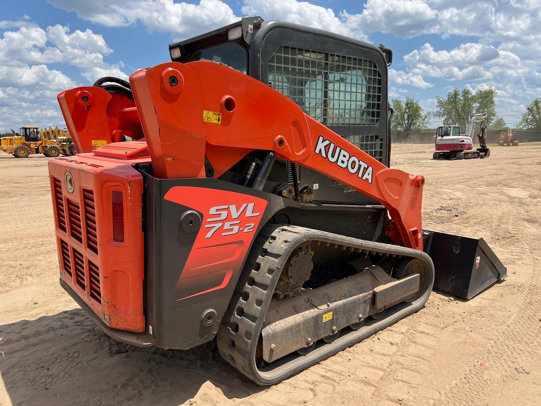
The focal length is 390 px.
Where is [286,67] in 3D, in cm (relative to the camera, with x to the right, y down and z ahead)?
(13, -110, 319)

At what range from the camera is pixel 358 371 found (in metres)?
3.14

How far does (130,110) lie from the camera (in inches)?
151

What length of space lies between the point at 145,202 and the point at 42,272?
12.7ft

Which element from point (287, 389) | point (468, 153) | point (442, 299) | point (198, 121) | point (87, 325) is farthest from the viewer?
point (468, 153)

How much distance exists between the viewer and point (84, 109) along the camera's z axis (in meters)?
3.64

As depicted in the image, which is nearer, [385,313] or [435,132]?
[385,313]

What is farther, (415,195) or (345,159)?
(415,195)

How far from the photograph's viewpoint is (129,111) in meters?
3.85

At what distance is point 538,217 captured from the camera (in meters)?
8.55

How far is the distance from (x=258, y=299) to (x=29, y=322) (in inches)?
106

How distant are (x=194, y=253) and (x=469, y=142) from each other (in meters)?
24.9

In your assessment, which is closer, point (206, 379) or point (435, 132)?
point (206, 379)

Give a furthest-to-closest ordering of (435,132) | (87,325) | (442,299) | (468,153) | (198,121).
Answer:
1. (435,132)
2. (468,153)
3. (442,299)
4. (87,325)
5. (198,121)

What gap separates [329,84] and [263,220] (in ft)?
5.01

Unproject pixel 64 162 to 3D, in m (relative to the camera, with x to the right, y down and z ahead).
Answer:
(-1.53, -0.30, 2.92)

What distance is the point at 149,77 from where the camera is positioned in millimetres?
2139

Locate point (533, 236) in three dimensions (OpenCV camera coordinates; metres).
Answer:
(4.74, 0.61, 7.11)

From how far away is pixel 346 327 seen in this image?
3.67 meters

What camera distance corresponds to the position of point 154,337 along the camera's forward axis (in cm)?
248

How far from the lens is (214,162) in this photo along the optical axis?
105 inches

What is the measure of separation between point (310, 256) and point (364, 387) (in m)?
1.05

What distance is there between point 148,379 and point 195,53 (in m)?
2.84
